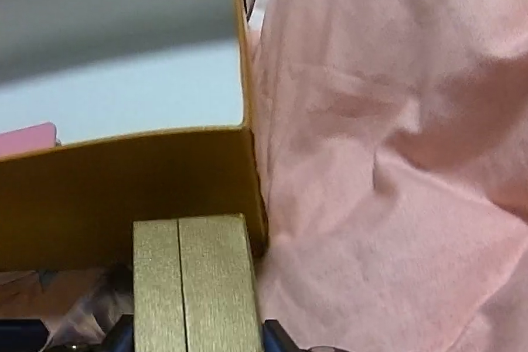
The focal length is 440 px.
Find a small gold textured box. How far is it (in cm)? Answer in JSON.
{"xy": [197, 332], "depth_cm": 12.7}
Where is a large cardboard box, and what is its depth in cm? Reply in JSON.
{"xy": [109, 31], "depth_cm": 34.7}
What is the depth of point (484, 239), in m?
0.15
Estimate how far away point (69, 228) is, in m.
0.22
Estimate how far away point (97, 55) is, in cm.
35.1
